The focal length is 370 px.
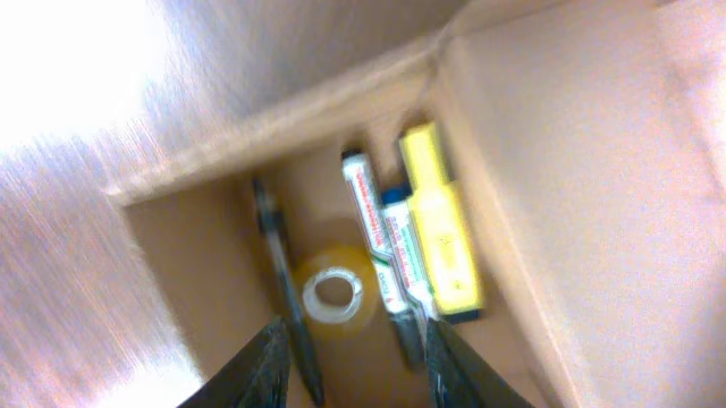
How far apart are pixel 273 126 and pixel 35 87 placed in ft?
0.741

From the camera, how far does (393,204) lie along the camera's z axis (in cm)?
22.0

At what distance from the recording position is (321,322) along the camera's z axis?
0.756ft

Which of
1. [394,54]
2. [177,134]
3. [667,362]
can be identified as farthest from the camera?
[177,134]

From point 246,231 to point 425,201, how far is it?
114 millimetres

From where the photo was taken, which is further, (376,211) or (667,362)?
(376,211)

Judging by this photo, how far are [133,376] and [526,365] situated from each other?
280mm

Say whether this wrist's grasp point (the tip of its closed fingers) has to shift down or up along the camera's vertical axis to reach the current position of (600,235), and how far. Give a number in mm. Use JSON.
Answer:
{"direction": "up", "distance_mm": 22}

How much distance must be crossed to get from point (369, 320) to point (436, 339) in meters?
0.157

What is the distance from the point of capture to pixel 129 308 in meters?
0.264

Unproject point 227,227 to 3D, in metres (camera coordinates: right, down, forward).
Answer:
(-0.077, 0.014, 0.213)

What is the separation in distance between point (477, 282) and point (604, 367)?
0.087 metres

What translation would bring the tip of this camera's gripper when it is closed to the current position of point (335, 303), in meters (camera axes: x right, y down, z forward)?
(-0.015, 0.029, 0.140)

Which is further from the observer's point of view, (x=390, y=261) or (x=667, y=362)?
(x=390, y=261)

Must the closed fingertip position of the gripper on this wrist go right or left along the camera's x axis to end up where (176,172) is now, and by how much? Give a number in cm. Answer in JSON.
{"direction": "left", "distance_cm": 7.1}

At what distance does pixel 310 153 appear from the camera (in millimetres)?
231

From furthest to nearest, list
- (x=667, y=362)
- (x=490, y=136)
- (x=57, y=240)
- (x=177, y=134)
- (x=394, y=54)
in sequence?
(x=57, y=240) > (x=177, y=134) > (x=394, y=54) > (x=667, y=362) > (x=490, y=136)

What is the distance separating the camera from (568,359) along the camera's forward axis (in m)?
0.139

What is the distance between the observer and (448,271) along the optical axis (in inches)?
8.75

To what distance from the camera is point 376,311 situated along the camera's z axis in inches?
9.16

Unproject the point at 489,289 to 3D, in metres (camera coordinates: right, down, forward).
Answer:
(0.081, 0.055, 0.230)

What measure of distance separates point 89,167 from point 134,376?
0.515 ft

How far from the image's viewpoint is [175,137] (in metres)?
0.242

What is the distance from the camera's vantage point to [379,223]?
0.223m

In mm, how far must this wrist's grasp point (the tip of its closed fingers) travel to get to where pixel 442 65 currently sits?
93

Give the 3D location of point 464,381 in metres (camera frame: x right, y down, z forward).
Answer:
(0.018, 0.031, 0.063)
